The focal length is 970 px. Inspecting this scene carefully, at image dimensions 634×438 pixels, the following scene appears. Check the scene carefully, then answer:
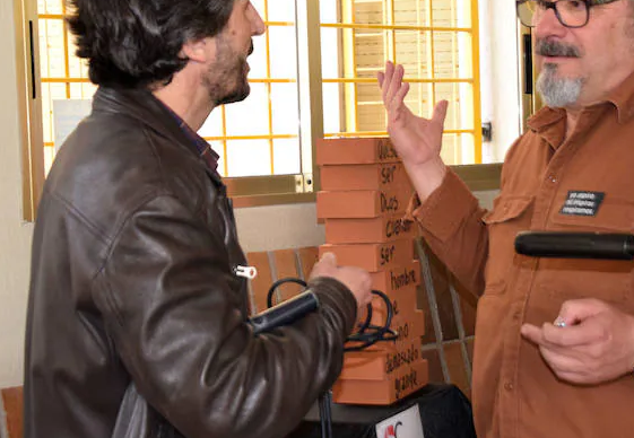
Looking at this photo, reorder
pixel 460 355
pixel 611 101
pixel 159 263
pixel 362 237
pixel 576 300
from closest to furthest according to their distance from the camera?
pixel 159 263 < pixel 576 300 < pixel 611 101 < pixel 362 237 < pixel 460 355

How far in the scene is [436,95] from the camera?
173 inches

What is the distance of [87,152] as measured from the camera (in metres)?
1.30

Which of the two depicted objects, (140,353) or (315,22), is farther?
(315,22)

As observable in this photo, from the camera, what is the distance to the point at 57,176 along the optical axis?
134cm

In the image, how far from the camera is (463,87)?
4379 millimetres

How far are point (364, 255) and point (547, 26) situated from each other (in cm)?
110

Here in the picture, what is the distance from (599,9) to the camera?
2.06 meters

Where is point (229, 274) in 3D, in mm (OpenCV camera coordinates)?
(-120, 77, 1322)

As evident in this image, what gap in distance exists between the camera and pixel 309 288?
4.72 ft

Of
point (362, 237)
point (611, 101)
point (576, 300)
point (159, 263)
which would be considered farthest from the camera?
point (362, 237)

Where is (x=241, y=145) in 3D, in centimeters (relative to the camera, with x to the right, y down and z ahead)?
(-29, -29, 372)

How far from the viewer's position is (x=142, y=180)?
1.26 m

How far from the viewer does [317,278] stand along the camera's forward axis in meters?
1.48

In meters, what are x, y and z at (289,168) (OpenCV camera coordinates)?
(-0.10, -0.19, 3.65)

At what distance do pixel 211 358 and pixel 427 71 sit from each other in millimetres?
3275

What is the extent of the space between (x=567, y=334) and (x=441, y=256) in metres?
0.80

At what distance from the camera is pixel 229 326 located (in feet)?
4.09

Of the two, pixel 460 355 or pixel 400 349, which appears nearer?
pixel 400 349

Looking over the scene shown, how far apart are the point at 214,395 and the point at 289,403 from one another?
0.37 ft

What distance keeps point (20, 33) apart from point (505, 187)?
1.45m

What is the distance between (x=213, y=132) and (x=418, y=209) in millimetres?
1564

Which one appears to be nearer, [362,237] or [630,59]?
[630,59]
